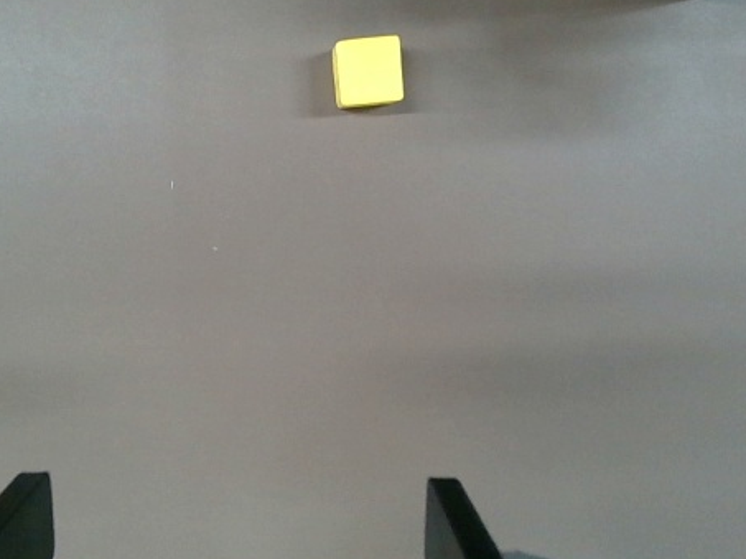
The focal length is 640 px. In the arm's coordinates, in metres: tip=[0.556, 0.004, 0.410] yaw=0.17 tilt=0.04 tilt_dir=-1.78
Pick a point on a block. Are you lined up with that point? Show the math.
Block: pixel (366, 73)
Going straight down, the gripper lands at: (277, 257)
Gap right in the image ≈ 0.072 m
Gap up in the image ≈ 0.152 m
Image right, in the arm's axes = (cos(yaw), sin(yaw)) = (cos(0.17), sin(0.17)) = (0.986, 0.169)
Image up, in the arm's axes = (-sin(yaw), cos(yaw)) = (-0.169, 0.986)
Move = gap right × image right + gap up × image up = 0.072 × (0.986, 0.169) + 0.152 × (-0.169, 0.986) = (0.045, 0.162) m
Goal = tip + move = (0.556, 0.004) + (0.045, 0.162) = (0.601, 0.166) m
Length of the move = √(0.045² + 0.162²) = 0.168 m
Lined up (within 0.02 m)? 0.168 ≥ 0.02, so no
